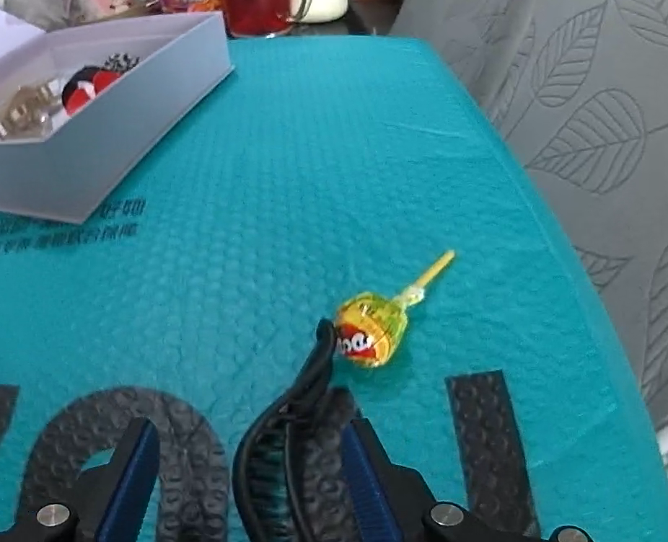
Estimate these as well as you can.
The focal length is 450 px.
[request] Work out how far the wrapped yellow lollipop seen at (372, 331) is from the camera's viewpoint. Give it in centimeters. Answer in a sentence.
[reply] I'd estimate 15.0 centimeters.
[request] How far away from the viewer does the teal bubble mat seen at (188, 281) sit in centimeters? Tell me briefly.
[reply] Maybe 19.2 centimeters.
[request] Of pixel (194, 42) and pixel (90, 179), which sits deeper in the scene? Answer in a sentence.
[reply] Pixel (194, 42) is more distant.
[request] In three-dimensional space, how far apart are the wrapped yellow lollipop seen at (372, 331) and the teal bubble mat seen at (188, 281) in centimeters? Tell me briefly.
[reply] Looks like 9.0 centimeters.
